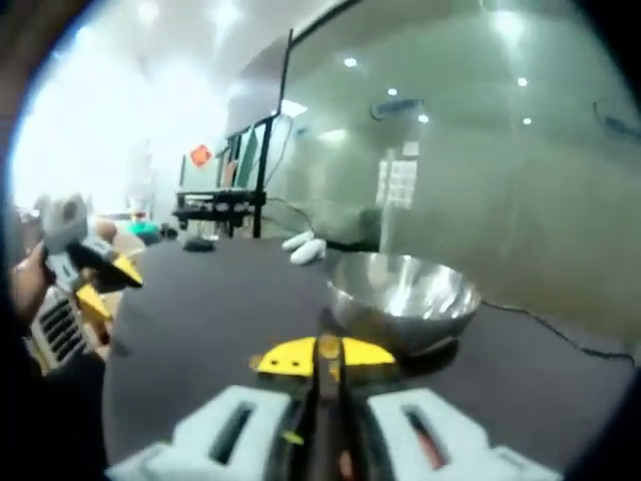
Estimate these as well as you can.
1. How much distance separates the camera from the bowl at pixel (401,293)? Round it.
Roughly 0.30 meters from the viewpoint.
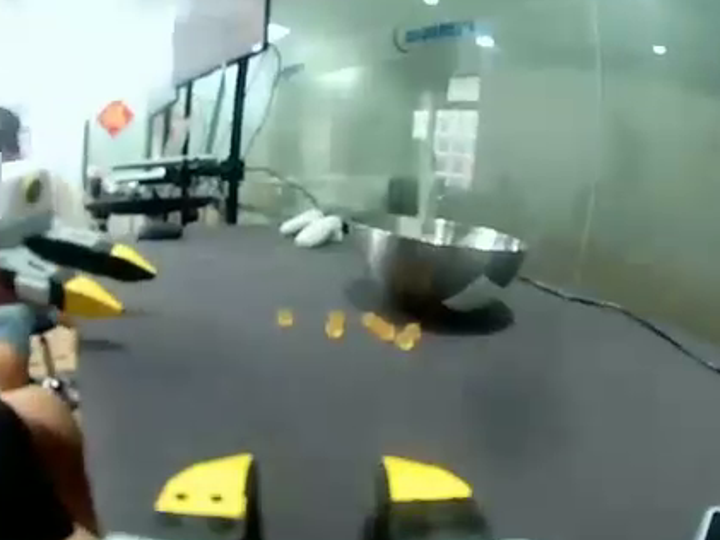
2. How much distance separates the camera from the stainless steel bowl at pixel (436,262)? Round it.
Roughly 0.31 meters from the viewpoint.
